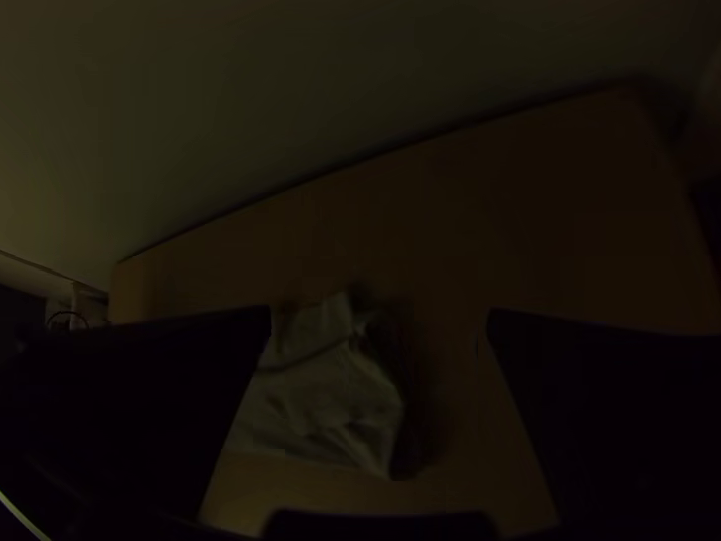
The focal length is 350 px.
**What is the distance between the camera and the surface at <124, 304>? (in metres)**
The depth is 0.720 metres.

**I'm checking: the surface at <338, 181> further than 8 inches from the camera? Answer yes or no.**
Yes.

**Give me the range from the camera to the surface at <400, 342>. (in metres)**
The camera is 0.404 metres from the surface at <400, 342>.

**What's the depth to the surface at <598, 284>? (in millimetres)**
Somewhere near 317 millimetres.

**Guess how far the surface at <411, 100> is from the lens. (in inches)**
Close to 16.3 inches.

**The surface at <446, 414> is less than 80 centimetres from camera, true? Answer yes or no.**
Yes.

